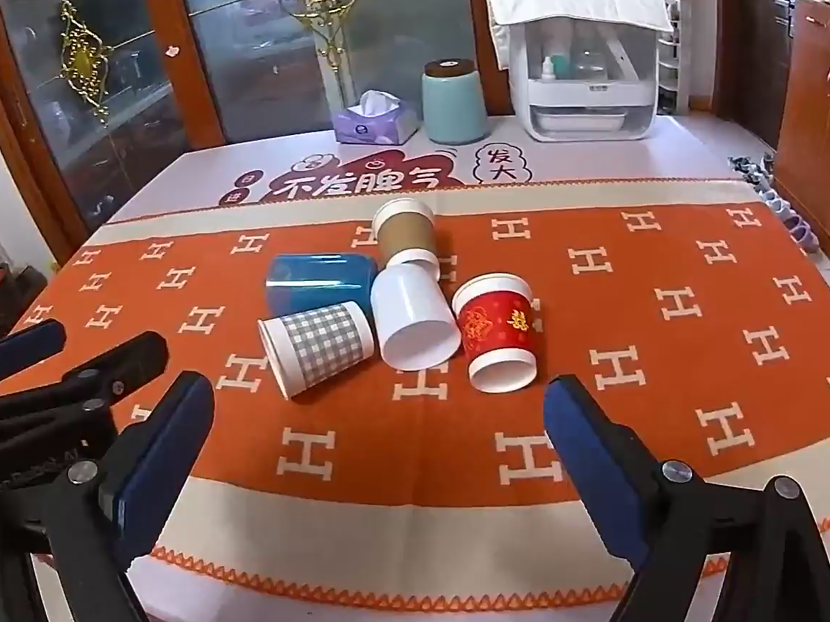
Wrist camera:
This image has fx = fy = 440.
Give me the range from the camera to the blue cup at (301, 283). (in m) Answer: Around 0.420 meters.
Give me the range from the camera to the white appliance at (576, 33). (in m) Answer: Around 0.603 meters.
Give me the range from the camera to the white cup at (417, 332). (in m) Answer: Around 0.356 meters.
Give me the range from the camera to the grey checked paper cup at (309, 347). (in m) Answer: Around 0.350 meters.
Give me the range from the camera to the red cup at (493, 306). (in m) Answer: Around 0.342 meters.
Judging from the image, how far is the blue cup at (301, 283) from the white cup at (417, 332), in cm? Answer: Around 12.9 centimeters.
